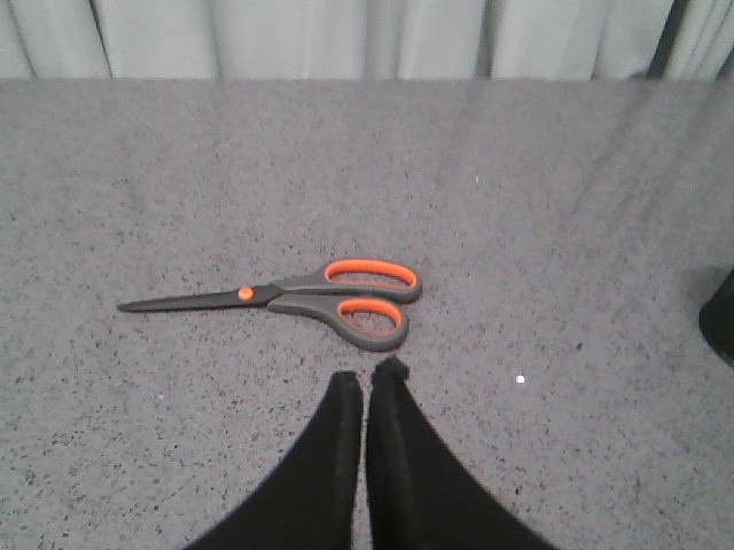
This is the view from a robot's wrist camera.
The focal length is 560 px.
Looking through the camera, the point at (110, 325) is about 36 cm away.
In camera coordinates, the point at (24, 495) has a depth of 28 cm.
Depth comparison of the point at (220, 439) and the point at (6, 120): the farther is the point at (6, 120).
